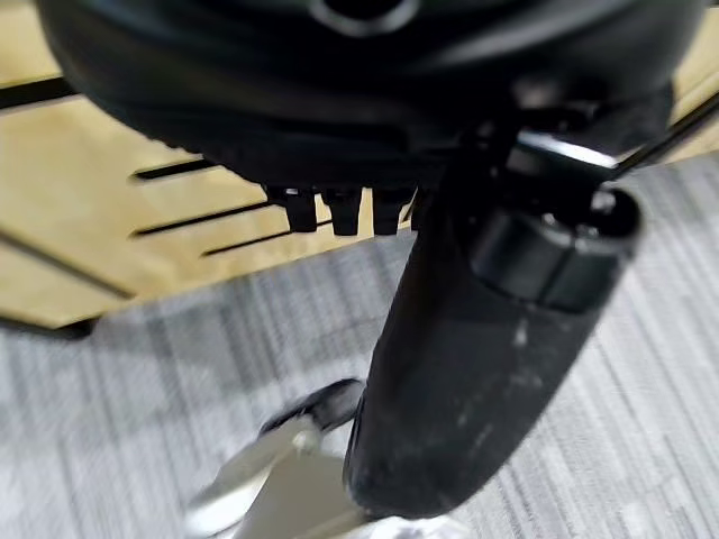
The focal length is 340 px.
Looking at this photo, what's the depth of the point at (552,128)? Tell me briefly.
Along the camera's viewing axis, the point at (552,128) is 1.9 inches out.
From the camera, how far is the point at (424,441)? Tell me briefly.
From the lens, the point at (424,441) is about 2.8 inches away.
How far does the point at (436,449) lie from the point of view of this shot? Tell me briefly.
The point at (436,449) is at a depth of 2.8 inches.
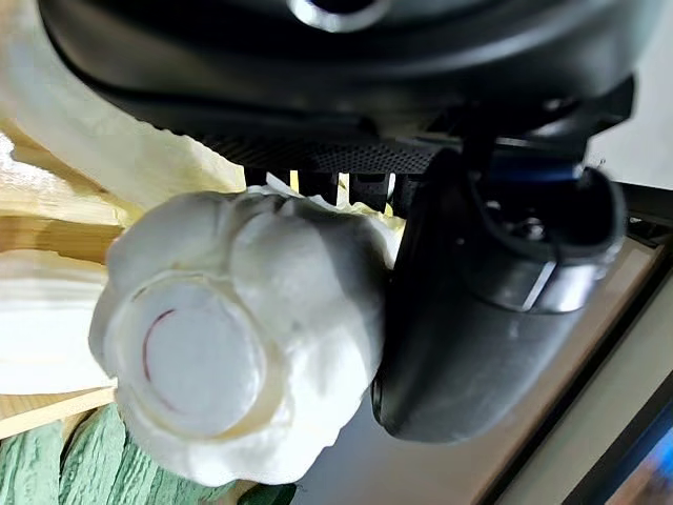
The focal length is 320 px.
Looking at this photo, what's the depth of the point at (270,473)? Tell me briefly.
Along the camera's viewing axis, the point at (270,473) is 2.6 inches out.
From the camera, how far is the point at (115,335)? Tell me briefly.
From the lens, the point at (115,335) is about 2.7 inches away.
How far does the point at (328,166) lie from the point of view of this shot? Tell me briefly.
The point at (328,166) is at a depth of 3.1 inches.
